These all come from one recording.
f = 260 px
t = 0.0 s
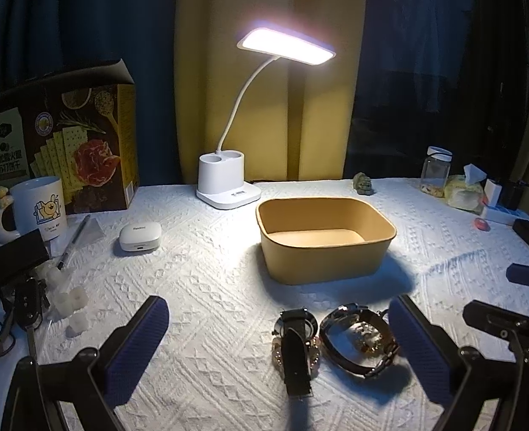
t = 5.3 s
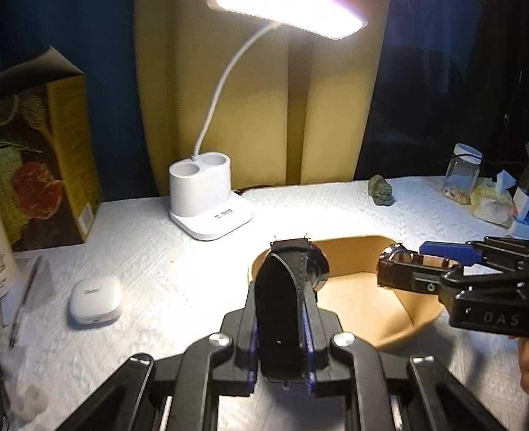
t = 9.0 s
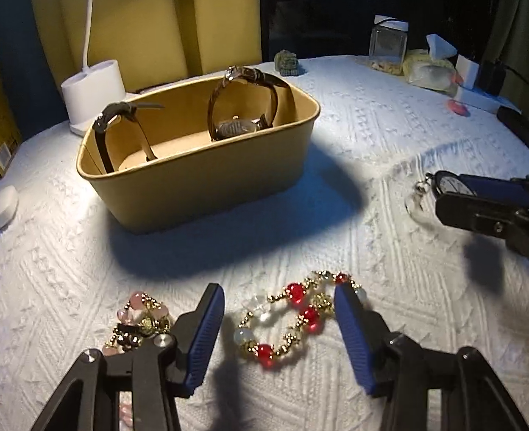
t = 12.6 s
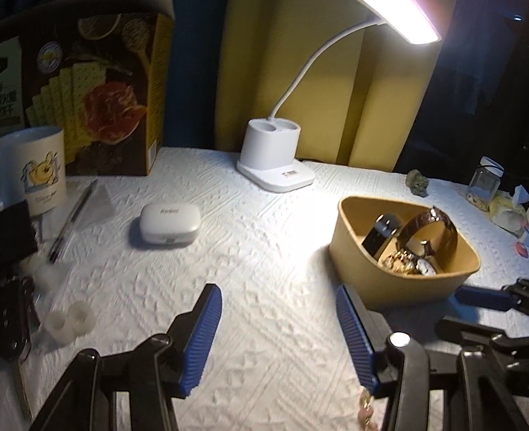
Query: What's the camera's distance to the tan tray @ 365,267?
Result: That's 0.19 metres.
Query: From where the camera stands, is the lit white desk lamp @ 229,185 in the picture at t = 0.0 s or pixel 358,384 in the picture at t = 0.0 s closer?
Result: Pixel 358,384 in the picture at t = 0.0 s is in front.
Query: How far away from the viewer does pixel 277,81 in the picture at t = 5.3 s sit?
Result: 0.35 metres from the camera.
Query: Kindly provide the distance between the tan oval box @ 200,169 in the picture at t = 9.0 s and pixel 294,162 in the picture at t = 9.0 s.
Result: Roughly 0.06 metres.
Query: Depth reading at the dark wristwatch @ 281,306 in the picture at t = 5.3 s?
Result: 0.09 metres or so.
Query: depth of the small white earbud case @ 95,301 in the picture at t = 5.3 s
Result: I'd estimate 0.20 metres.
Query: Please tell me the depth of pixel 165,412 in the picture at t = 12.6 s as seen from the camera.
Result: Roughly 0.05 metres from the viewpoint.
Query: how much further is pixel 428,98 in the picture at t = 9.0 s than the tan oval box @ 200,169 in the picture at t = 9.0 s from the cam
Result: It's 0.19 metres deeper.
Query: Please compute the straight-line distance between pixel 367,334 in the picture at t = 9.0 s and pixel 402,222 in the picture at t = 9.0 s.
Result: That's roughly 0.11 metres.
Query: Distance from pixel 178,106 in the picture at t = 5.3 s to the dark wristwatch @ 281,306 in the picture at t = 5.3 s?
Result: I'd say 0.32 metres.
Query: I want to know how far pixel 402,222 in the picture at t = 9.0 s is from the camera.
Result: Somewhere near 0.16 metres.
